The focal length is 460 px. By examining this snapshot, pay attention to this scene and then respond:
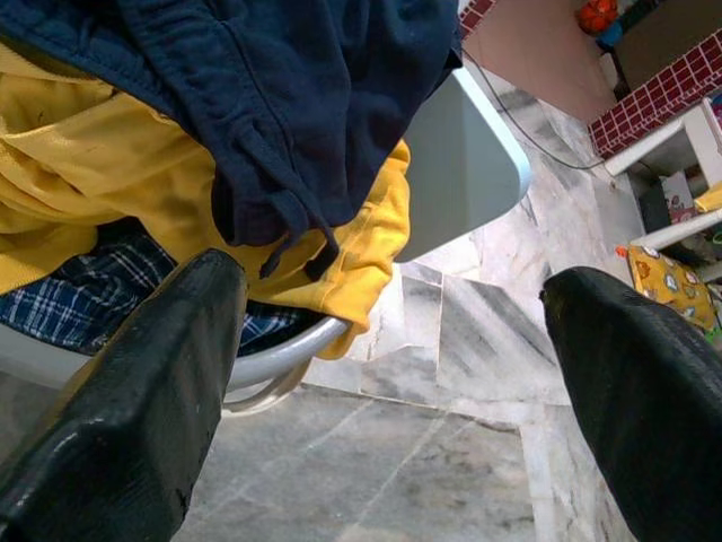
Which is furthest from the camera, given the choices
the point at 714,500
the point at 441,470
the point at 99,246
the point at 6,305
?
the point at 441,470

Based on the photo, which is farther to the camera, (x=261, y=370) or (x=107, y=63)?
(x=261, y=370)

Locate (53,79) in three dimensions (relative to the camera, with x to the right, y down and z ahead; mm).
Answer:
(-128, -78, 187)

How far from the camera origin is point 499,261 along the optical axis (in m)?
1.306

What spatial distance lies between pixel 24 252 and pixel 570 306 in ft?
0.846

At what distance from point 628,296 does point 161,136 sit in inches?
8.39

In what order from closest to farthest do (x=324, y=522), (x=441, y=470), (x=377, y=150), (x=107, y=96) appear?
(x=107, y=96) < (x=377, y=150) < (x=324, y=522) < (x=441, y=470)

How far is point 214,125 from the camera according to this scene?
0.207 metres

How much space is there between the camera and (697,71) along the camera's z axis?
1554 millimetres

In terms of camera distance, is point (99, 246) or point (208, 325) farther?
point (99, 246)

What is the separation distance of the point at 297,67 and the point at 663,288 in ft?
5.663

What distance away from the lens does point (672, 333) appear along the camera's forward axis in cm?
6.7

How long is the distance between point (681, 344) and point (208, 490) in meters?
0.818

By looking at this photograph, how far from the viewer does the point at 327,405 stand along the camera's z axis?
90.0 cm

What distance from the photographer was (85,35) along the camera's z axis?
0.176 m

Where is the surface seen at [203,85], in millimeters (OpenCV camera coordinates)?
(-71, -82, 203)

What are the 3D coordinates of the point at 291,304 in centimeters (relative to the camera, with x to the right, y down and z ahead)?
(-4.6, 2.5, 30.5)

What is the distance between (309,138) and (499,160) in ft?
0.689

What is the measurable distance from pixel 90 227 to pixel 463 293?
1034mm

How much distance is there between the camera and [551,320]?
99mm

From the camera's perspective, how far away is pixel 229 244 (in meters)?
0.259

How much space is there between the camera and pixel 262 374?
0.873 feet

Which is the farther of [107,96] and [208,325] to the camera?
[107,96]
